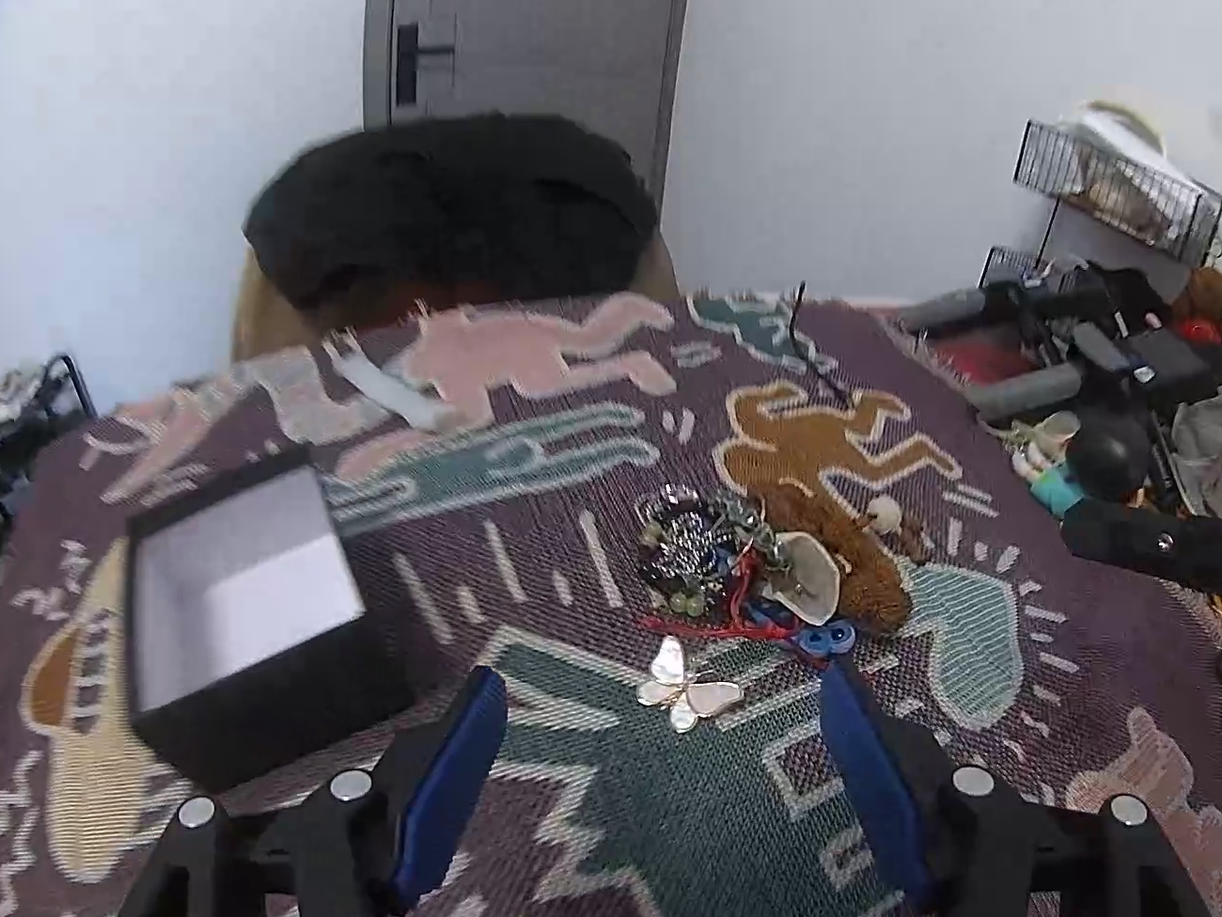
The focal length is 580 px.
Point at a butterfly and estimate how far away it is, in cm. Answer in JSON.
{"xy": [694, 699], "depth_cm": 22.1}
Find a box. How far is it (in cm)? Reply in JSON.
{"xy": [244, 670], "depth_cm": 14.5}
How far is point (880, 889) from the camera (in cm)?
16.9
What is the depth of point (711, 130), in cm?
132.2
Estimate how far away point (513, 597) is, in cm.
25.5
